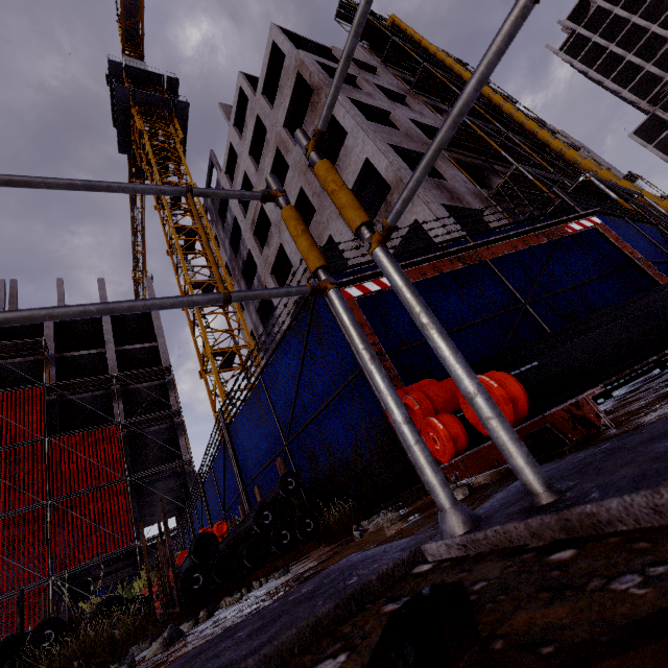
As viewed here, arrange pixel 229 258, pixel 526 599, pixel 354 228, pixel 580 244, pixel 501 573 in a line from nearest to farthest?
1. pixel 526 599
2. pixel 501 573
3. pixel 354 228
4. pixel 580 244
5. pixel 229 258

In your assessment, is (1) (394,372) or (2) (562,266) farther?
(2) (562,266)

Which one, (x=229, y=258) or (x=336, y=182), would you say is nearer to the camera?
(x=336, y=182)

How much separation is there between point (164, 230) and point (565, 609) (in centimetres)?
2834

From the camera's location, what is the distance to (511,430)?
721 mm

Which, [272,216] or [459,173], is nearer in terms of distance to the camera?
[459,173]

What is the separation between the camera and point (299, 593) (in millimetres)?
1065

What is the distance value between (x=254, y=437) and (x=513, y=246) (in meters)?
4.54

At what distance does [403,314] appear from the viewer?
3.51 metres

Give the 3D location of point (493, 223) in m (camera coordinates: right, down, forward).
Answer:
(6.45, -4.46, 13.54)

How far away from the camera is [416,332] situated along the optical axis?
136 inches

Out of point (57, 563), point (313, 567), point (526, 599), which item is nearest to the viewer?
point (526, 599)

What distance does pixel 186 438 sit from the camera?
26562mm

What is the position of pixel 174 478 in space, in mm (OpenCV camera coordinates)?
(-12026, 10922, 25234)

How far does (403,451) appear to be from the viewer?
2920mm

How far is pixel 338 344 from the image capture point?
3510 mm

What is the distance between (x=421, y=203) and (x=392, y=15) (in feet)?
77.2

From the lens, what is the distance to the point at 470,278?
12.8 ft

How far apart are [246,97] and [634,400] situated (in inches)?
1208

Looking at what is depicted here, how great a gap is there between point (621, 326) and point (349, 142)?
15593 mm

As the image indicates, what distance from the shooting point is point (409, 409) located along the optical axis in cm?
230

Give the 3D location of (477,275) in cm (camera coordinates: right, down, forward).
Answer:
(171, -70, 397)

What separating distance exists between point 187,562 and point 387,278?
332cm
